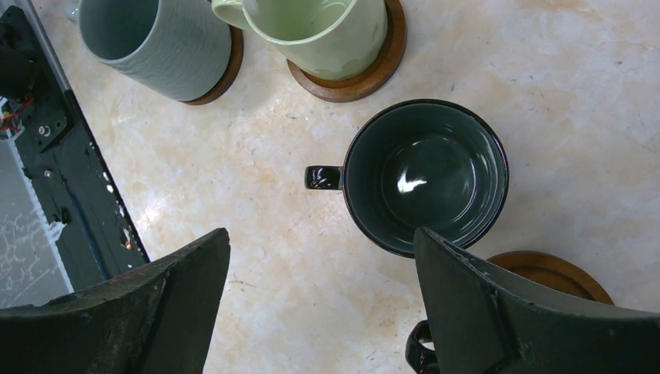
What's the distance to the pale green cup at (326, 33) from the camera position in centimetres? No need to be exact. 20 cm.
How far must I push the gripper forward so the fingertips line up with the coaster at (335, 91) in centimetres? No need to be exact. 17 cm.
In which direction and by how much should the end effector translate sideways to align with the coaster at (335, 91) in centimetres? No need to be exact. 1 cm right.
